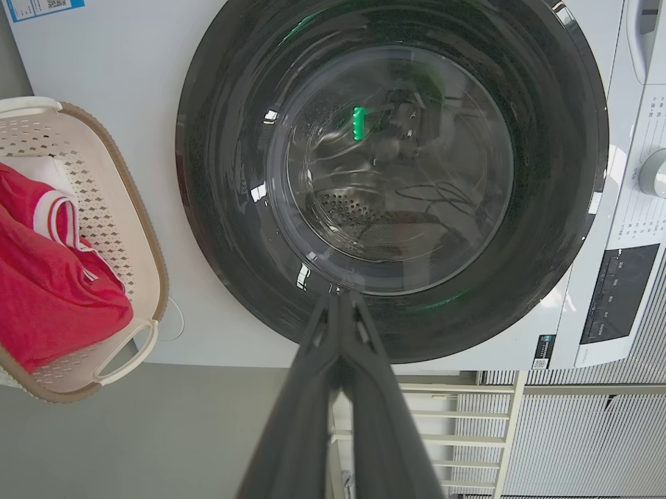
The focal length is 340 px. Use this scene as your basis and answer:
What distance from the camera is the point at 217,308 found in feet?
1.641

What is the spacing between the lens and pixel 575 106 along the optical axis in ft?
0.936

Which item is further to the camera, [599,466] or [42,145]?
[599,466]

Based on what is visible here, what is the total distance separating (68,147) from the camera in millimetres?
386

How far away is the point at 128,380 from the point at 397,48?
2.084ft

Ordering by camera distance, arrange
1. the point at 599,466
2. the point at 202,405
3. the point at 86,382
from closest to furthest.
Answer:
the point at 86,382
the point at 202,405
the point at 599,466

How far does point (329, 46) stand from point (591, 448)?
74.97 inches

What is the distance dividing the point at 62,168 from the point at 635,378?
1.782m

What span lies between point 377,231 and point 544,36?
0.255m

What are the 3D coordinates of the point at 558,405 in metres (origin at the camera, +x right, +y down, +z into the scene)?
(0.921, 0.641, 1.333)

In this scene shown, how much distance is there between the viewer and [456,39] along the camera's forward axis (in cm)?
31.0

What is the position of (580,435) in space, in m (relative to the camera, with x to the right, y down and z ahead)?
(1.062, 0.804, 1.385)

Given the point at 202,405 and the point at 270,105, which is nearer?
the point at 270,105

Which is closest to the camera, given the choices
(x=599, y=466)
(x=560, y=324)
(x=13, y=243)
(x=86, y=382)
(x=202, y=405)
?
(x=13, y=243)

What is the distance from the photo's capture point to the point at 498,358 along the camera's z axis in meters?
0.475

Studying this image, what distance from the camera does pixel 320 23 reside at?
0.315 m

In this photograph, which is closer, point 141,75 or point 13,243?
point 13,243

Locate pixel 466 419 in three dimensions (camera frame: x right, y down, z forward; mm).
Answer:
(641, 822, 1602)

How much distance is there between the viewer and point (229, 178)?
38.1 centimetres

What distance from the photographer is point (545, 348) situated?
1.506 ft

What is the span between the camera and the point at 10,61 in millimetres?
396

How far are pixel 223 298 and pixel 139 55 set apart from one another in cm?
31.5

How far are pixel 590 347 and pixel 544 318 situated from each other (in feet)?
0.313
